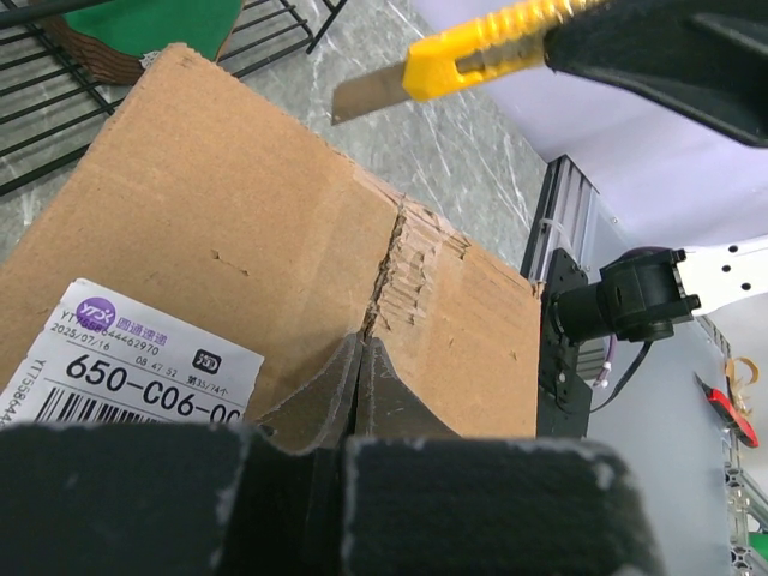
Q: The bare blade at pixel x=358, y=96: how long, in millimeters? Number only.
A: 25
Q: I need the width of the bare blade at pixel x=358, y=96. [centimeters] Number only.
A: 1.1
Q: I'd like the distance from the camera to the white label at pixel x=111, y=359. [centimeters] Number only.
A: 10.6
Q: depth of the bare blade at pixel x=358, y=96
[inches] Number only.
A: 6.2
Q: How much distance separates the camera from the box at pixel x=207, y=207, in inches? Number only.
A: 5.1
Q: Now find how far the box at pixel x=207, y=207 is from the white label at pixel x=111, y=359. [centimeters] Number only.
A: 4.8
